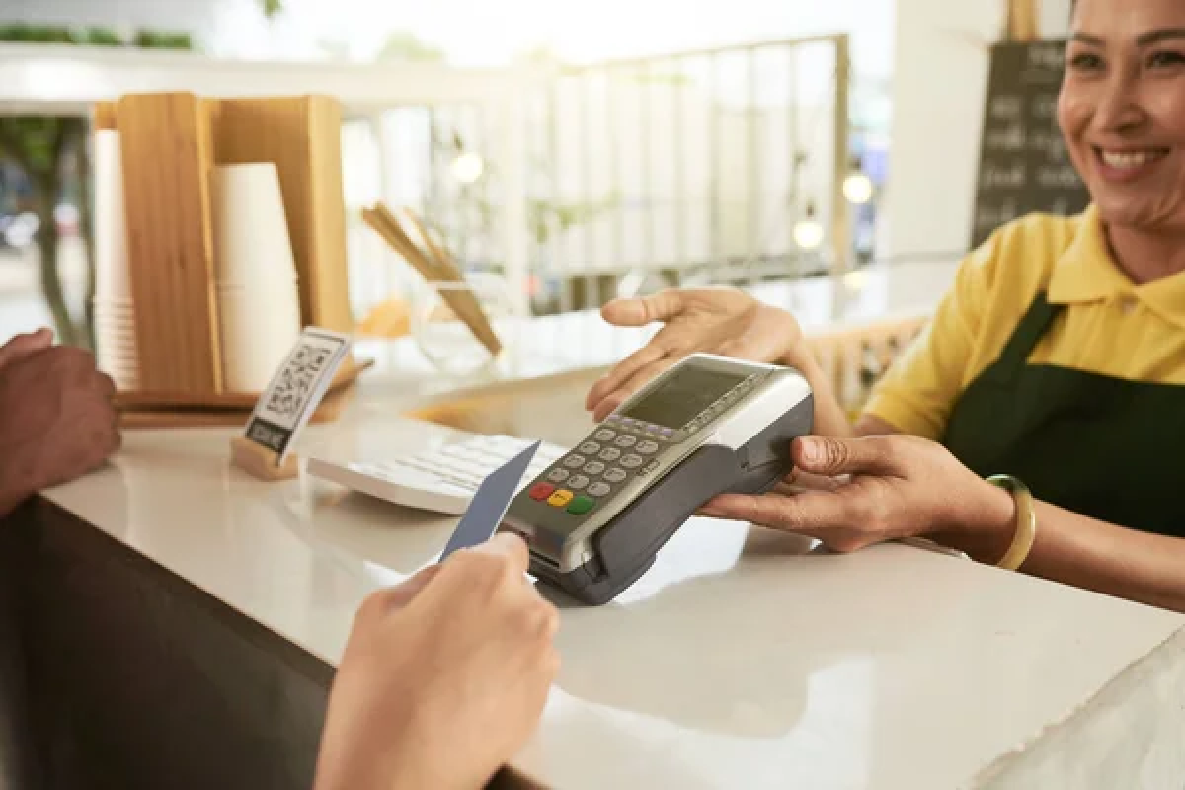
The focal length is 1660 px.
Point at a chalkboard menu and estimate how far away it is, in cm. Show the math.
Location: (1024, 141)
Edge pixels: (1020, 216), (1029, 42)
Size in the image = √((1029 - 1020)² + (216 - 42)²) = 174 px
Physical size ≈ 29.7 cm
Depth = focal length × physical size / size in the image = 1660 × 29.7 / 174 = 283.3 cm
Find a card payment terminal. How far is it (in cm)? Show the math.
Location: (658, 469)
Edge pixels: (532, 559), (796, 374)
Size in the image = √((796 - 532)² + (559 - 374)²) = 322 px
Physical size ≈ 17.5 cm
Depth = focal length × physical size / size in the image = 1660 × 17.5 / 322 = 90.2 cm
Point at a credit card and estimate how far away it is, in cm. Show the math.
Location: (490, 502)
Edge pixels: (443, 559), (536, 443)
Size in the image = √((536 - 443)² + (559 - 443)²) = 149 px
Physical size ≈ 7.5 cm
Depth = focal length × physical size / size in the image = 1660 × 7.5 / 149 = 83.6 cm
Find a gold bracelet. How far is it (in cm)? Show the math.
Location: (1022, 522)
Edge pixels: (1016, 478), (1020, 565)
Size in the image = √((1020 - 1016)² + (565 - 478)²) = 87 px
Physical size ≈ 5.3 cm
Depth = focal length × physical size / size in the image = 1660 × 5.3 / 87 = 101.1 cm
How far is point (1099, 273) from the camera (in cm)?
136.8
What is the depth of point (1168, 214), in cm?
132.2
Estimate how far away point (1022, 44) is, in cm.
279.6
